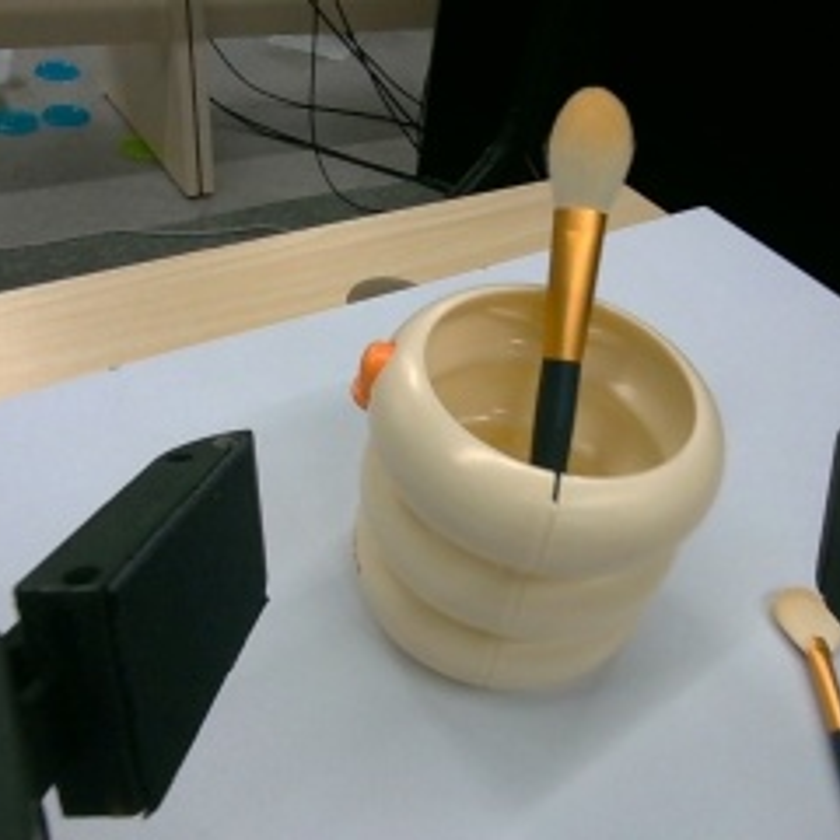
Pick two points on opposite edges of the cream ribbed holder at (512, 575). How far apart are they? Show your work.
Real size ≈ 10.1 cm
Edges: (363, 483), (716, 491)
Apparent size = √((716 - 363)² + (491 - 483)²) = 353 px
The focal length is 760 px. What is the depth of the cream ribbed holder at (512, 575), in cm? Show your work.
Depth = focal length × real size / apparent size = 760 × 10.1 / 353 = 21.7 cm
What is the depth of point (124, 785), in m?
0.070
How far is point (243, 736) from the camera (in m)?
0.226
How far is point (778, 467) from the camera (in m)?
0.355
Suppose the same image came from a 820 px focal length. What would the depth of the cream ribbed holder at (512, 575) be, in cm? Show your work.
Depth = focal length × real size / apparent size = 820 × 10.1 / 353 = 23.5 cm
